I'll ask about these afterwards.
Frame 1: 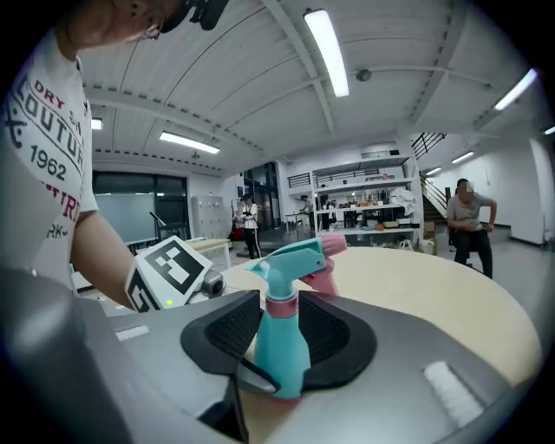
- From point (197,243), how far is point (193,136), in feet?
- 7.0 ft
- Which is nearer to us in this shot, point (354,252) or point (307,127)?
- Point (354,252)
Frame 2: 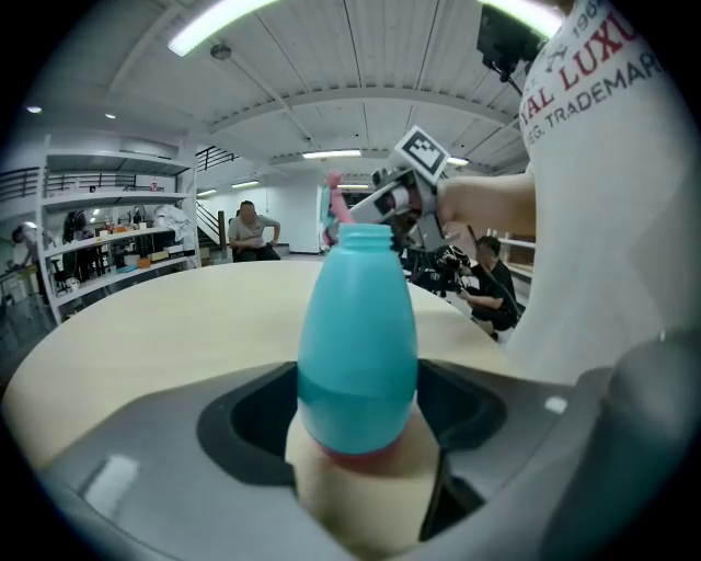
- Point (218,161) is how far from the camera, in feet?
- 11.0 ft
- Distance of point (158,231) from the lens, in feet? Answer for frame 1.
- 8.7 ft
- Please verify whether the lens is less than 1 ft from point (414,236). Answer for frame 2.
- Yes
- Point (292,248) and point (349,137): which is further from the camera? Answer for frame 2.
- Point (292,248)
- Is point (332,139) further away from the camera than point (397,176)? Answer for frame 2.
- Yes
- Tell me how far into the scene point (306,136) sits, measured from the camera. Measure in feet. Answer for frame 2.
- 8.4 ft
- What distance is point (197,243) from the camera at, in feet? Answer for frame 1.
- 4.9 ft
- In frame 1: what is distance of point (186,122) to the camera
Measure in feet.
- 4.8 ft
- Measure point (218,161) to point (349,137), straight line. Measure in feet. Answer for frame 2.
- 12.9 ft
